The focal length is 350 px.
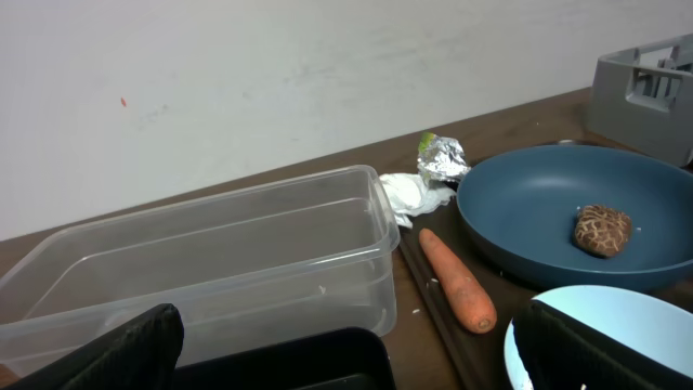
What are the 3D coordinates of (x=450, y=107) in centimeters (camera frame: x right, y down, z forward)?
(18.3, -15.8, 63.4)

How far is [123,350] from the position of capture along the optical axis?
72 mm

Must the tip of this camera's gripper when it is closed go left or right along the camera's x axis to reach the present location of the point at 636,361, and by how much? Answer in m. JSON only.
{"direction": "right", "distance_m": 0.052}

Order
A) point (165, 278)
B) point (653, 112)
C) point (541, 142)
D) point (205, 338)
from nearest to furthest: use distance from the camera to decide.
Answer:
point (205, 338) < point (165, 278) < point (653, 112) < point (541, 142)

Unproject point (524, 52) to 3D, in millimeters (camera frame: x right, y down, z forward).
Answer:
(308, -250, 613)

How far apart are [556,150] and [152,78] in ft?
1.798

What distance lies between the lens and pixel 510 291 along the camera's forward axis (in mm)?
290

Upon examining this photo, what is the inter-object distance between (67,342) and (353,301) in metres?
0.194

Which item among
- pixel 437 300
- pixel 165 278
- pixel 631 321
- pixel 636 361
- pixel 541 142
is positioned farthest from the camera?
pixel 541 142

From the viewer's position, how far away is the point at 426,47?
1.883 feet

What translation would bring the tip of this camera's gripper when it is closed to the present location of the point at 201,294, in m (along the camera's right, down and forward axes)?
(-0.094, 0.030, 0.131)

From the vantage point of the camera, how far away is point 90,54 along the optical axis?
48.4cm

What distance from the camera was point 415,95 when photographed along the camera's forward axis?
23.96 inches

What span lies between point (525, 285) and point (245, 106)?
18.31 inches

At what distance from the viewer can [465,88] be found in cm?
62.1

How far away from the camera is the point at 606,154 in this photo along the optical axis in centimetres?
36.2

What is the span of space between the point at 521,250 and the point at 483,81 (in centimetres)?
39.7

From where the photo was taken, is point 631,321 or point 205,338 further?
point 205,338

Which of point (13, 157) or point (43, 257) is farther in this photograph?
point (13, 157)

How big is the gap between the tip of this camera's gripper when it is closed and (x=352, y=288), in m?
0.155

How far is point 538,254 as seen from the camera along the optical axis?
32.0 cm

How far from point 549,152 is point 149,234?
42.9cm

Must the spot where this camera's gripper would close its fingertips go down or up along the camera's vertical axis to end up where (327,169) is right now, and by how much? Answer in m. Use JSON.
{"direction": "up", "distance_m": 0.076}

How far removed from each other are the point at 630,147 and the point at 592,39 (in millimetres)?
288

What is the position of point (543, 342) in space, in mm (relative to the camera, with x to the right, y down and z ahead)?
(46, 35, 83)

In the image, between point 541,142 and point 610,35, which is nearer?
point 541,142

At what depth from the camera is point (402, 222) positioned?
0.383 metres
